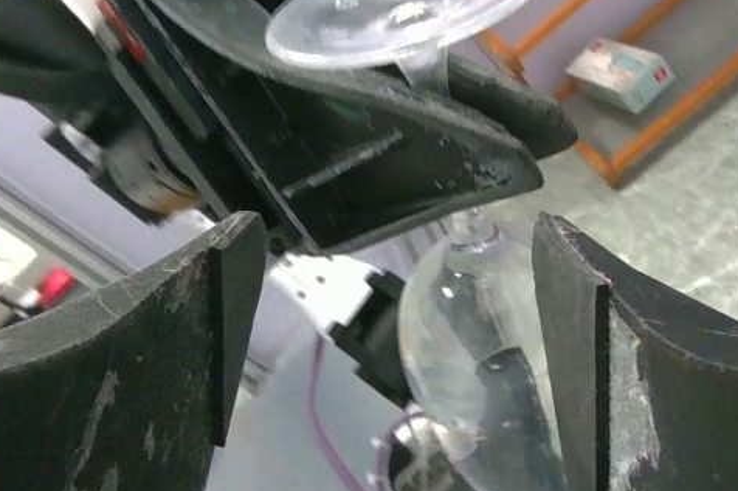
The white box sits 67 cm from the camera.
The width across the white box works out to 6 cm.
